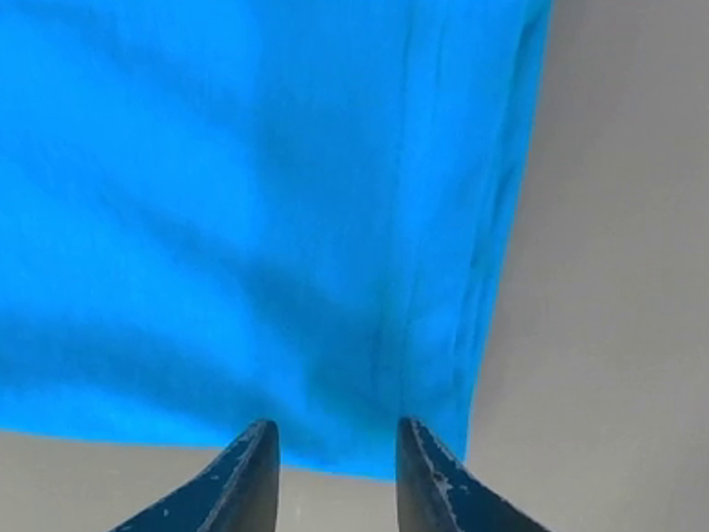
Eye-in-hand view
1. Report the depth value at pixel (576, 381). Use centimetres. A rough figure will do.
17 centimeters.
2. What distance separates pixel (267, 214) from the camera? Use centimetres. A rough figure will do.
16 centimeters.
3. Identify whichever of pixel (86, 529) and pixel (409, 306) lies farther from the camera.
Pixel (86, 529).
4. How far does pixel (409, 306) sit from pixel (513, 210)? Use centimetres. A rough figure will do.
3 centimeters.
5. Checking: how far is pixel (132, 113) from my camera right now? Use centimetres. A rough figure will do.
15 centimeters.
